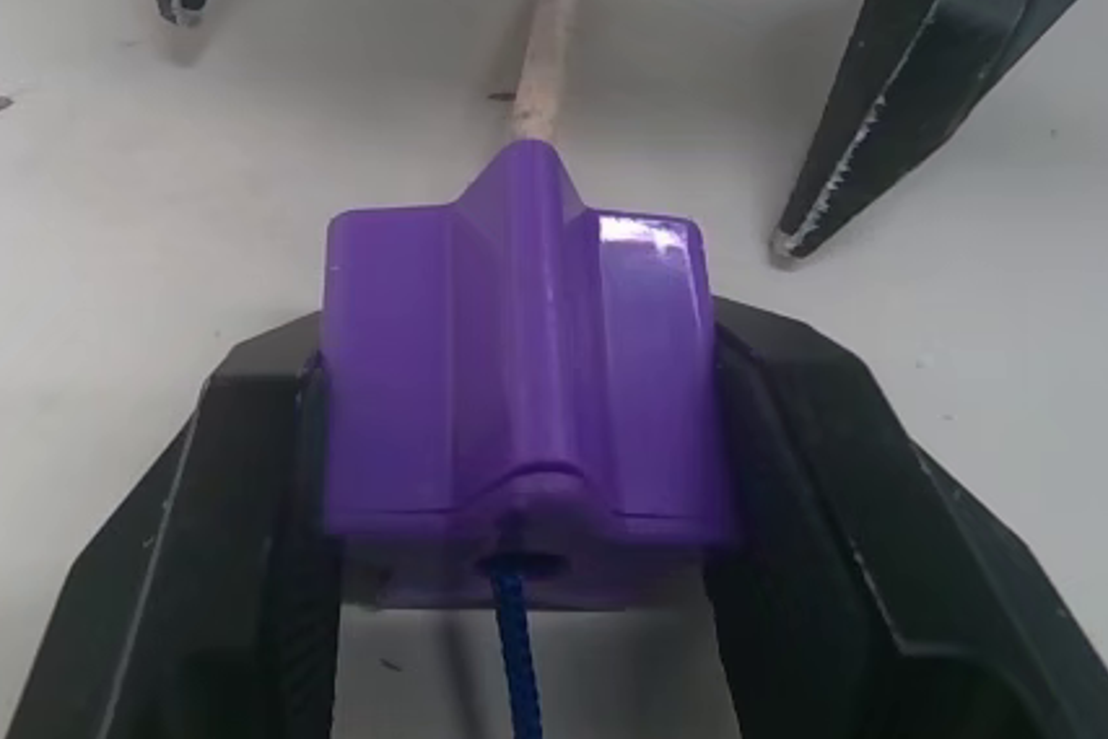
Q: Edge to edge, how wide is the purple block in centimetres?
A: 3.0 centimetres
